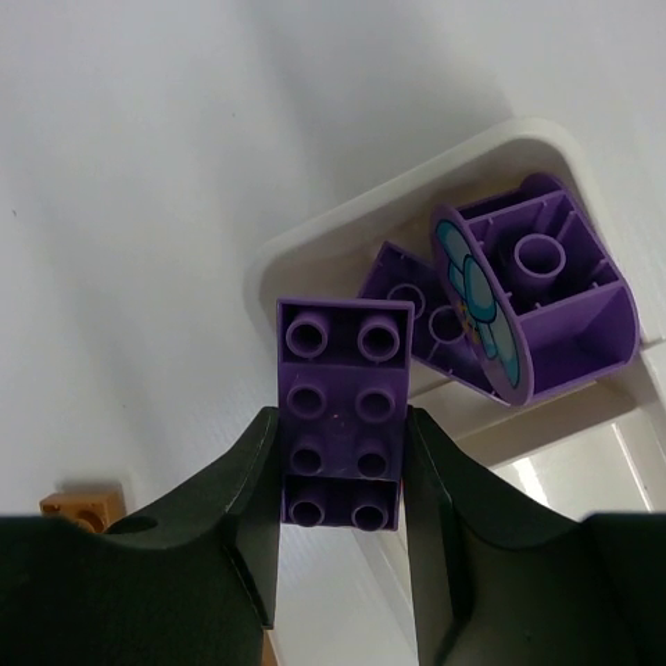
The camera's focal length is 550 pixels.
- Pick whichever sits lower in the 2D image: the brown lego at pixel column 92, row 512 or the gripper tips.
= the brown lego at pixel column 92, row 512
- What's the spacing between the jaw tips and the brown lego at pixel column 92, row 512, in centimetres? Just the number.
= 14.7
